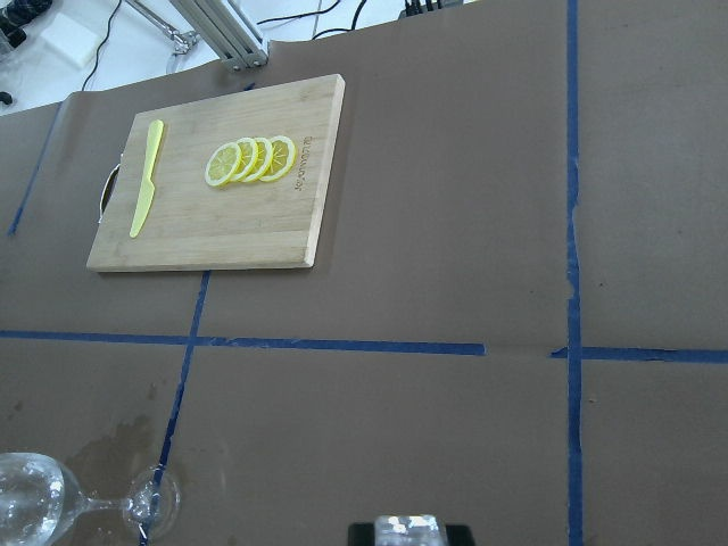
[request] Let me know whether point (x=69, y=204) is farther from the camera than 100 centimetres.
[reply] No
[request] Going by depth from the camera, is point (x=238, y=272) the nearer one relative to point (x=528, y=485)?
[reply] No
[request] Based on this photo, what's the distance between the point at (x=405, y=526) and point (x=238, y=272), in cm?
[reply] Around 47.4 centimetres
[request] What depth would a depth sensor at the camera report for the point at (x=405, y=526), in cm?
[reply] Around 14.9 centimetres
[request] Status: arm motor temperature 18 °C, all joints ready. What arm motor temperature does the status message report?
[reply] 18 °C
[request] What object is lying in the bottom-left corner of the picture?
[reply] A clear stemmed glass
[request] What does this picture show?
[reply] A brown surface marked with blue tape holds a wooden cutting board with lemon slices and a yellow knife, and a clear stemmed glass lies on its side nearby.
